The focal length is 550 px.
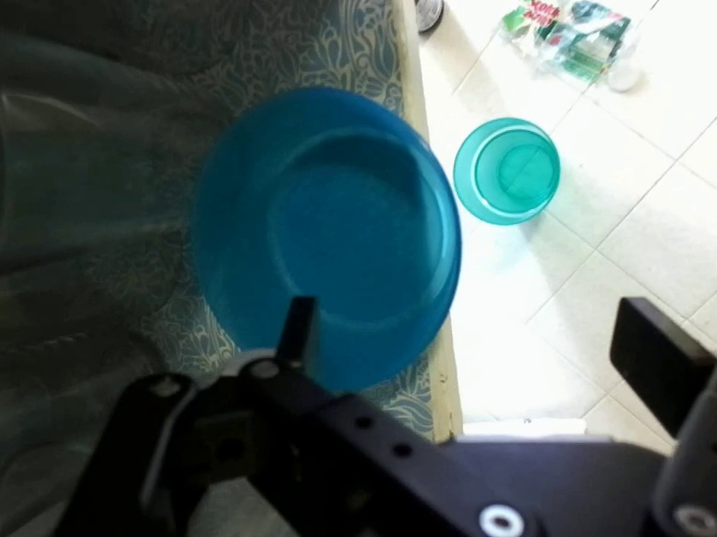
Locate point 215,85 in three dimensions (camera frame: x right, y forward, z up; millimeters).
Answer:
(-71, 275, 92)

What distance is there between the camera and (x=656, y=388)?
5.40 inches

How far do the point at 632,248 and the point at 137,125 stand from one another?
480 mm

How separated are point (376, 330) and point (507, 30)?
16.65 inches

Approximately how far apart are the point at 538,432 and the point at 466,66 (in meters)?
0.40

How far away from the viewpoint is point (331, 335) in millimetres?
249

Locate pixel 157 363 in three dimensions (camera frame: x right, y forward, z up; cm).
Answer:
(-11.6, 31.8, -5.5)

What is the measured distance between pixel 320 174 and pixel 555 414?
46.6 cm

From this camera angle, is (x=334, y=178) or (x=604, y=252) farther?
(x=604, y=252)

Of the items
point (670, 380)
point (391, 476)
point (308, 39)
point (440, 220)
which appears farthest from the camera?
point (308, 39)

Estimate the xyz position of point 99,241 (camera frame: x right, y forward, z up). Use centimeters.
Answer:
(-9.9, 21.1, 1.0)

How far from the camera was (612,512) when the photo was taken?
8.2cm

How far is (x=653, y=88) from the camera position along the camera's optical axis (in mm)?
509

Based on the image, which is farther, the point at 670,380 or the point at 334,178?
the point at 334,178

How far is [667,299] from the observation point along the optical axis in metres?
0.53

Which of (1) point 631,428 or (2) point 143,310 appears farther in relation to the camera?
(1) point 631,428

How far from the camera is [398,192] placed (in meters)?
0.23

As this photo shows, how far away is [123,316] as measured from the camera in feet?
1.03

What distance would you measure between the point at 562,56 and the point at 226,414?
1.740ft

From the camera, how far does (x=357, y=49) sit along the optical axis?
0.24 metres

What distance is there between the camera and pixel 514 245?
0.58 m

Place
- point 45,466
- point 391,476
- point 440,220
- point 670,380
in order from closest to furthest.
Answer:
point 391,476, point 670,380, point 440,220, point 45,466
